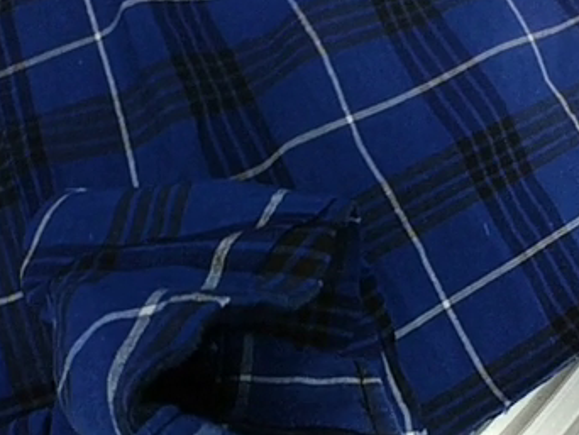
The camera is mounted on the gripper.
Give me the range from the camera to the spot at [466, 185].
0.285 metres
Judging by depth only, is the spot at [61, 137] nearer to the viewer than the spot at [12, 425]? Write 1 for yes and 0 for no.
0
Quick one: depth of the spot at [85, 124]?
0.277 metres
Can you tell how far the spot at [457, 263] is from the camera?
0.276 metres
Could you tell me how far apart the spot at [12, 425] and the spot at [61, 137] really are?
0.141 metres
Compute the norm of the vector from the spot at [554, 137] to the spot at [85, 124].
0.253 metres
